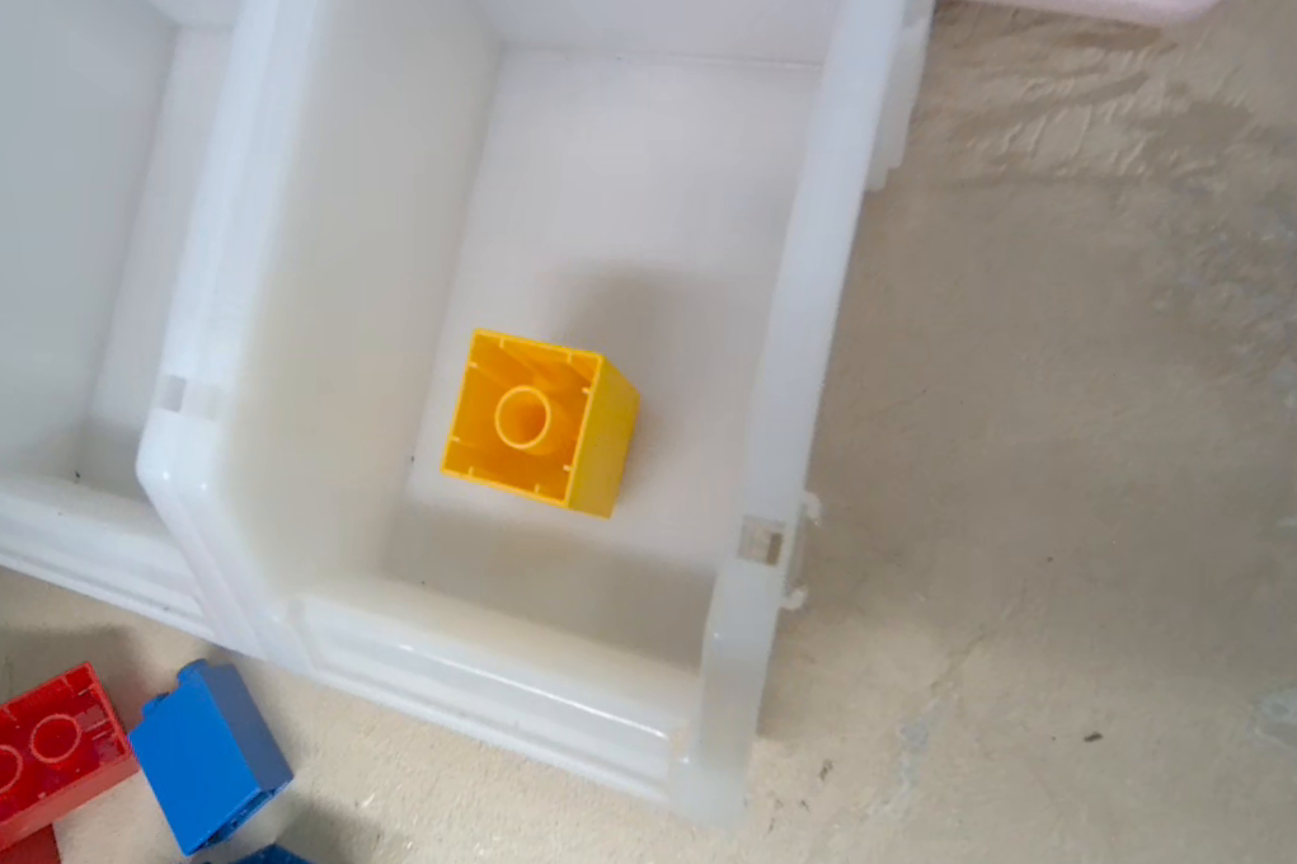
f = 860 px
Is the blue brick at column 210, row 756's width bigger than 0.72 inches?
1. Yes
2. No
1
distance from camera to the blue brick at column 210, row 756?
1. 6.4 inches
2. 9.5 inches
2
